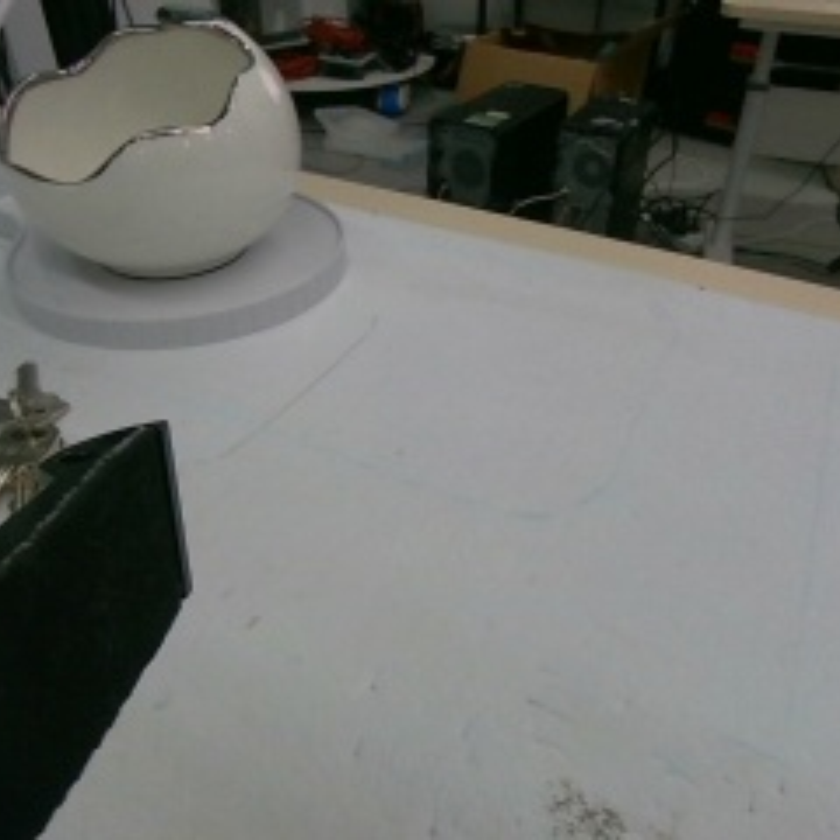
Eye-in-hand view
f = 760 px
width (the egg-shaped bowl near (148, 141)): 5 in
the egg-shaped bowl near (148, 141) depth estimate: 12 in
